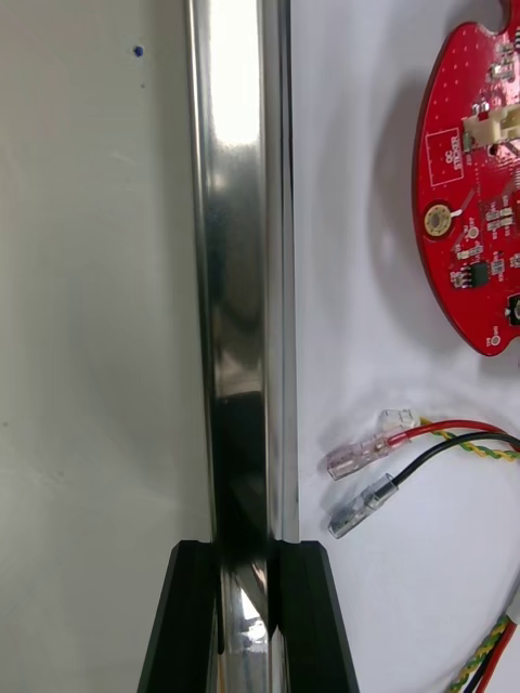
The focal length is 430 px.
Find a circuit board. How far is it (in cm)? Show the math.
Pixel: (466, 167)
Edges: (466, 24), (466, 339)
Size in pixels = 339 - 24 = 315 px
True size ≈ 5.9 cm
Depth = focal length × true size / size in pixels = 430 × 5.9 / 315 = 8.1 cm
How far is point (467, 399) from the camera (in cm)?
11.3
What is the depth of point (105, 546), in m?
0.119
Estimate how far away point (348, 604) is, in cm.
13.2
